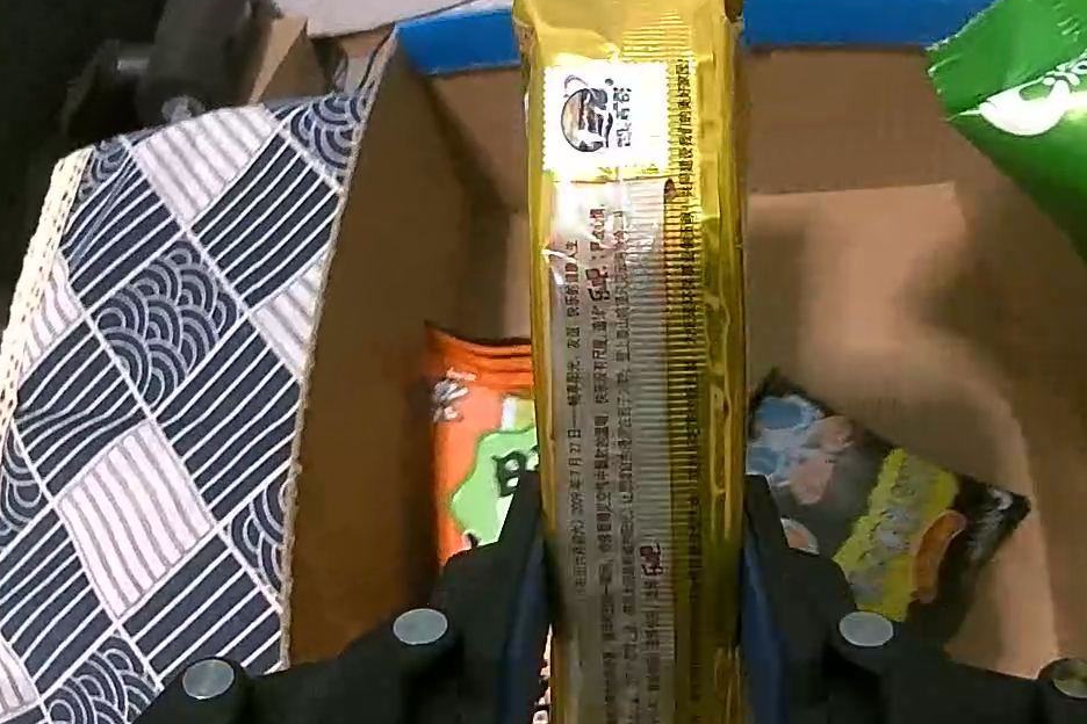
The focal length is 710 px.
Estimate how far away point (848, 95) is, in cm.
25.1
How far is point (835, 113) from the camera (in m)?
0.26
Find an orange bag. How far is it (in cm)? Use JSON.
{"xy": [477, 442], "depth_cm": 20.8}
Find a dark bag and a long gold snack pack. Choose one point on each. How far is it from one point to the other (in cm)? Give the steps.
Dark bag: at (886, 514), depth ≈ 21.1 cm
Long gold snack pack: at (634, 339), depth ≈ 9.9 cm
Offset in the image plane ≈ 10.1 cm
Depth offset = 21.1 - 9.9 = 11.2 cm
Distance = sqrt(offset in the image plane^2 + depth offset^2) = sqrt(10.1^2 + 11.2^2) = 15.1 cm
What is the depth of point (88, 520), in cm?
25.0
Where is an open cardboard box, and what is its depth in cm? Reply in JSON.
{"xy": [873, 269], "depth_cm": 28.6}
